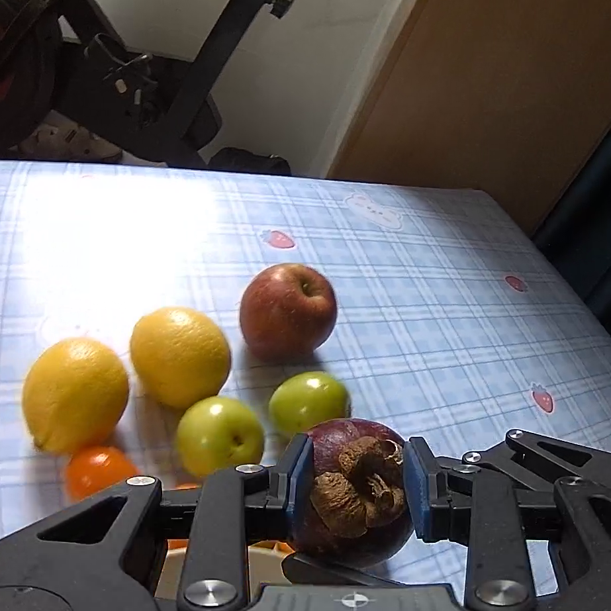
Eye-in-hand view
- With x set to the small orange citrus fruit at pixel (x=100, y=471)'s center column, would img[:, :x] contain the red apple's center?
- No.
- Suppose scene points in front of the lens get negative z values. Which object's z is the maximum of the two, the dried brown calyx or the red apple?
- The dried brown calyx.
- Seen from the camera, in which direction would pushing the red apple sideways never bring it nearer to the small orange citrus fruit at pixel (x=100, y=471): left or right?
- Right.
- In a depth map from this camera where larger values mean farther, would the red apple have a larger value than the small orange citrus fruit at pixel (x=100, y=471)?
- Yes.
